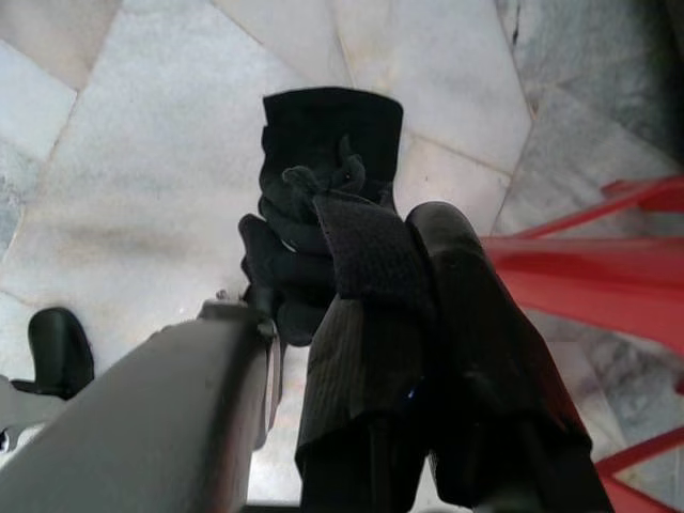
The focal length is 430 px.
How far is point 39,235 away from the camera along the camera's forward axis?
608 mm

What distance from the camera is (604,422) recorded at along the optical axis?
0.704 metres

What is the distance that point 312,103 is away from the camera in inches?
24.91

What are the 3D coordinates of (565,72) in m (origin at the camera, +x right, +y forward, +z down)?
(0.357, 0.691, -0.282)

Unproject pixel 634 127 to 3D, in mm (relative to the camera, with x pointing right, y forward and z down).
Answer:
(474, 704, -197)

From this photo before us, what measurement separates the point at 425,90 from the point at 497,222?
0.762ft

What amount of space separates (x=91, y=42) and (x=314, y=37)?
12.40 inches

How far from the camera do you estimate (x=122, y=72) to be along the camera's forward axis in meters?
0.617

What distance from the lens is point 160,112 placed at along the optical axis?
2.041ft

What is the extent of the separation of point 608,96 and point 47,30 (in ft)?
2.776

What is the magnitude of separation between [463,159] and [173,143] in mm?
432

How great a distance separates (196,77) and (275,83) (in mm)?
113

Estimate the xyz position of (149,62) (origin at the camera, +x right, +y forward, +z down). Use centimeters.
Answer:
(-27.5, 62.0, -26.7)

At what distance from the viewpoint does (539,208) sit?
2.256ft

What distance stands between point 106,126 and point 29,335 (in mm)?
306

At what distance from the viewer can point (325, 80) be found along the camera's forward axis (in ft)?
2.120

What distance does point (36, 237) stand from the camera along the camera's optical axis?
607 millimetres

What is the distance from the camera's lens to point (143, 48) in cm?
62.0
